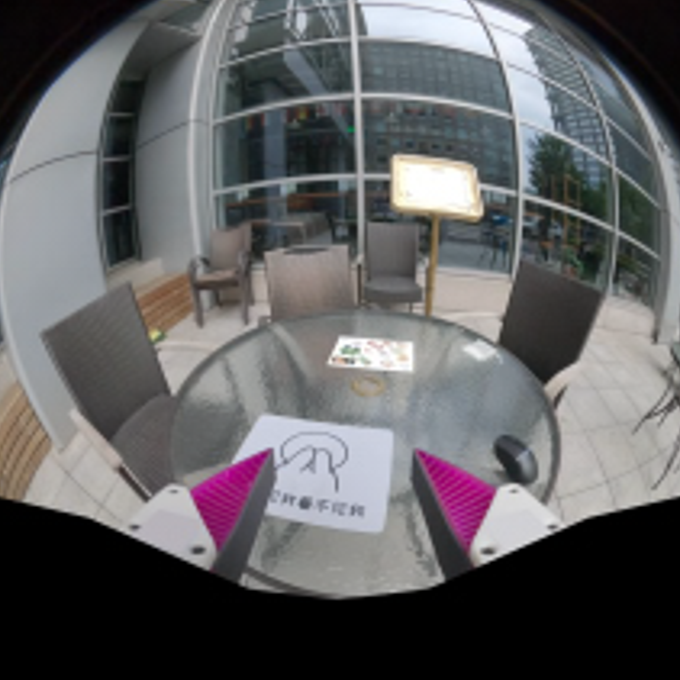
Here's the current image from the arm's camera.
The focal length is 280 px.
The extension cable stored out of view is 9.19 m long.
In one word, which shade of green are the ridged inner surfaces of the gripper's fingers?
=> Magenta
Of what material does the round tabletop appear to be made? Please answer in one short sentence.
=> The round tabletop appears to be made of textured glass.
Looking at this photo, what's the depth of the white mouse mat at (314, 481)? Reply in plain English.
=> The z-distance from the camera to the white mouse mat at (314, 481) is 0.41 m.
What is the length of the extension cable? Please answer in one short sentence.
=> The extension cable is 9.19 m long.
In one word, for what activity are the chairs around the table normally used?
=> Sitting
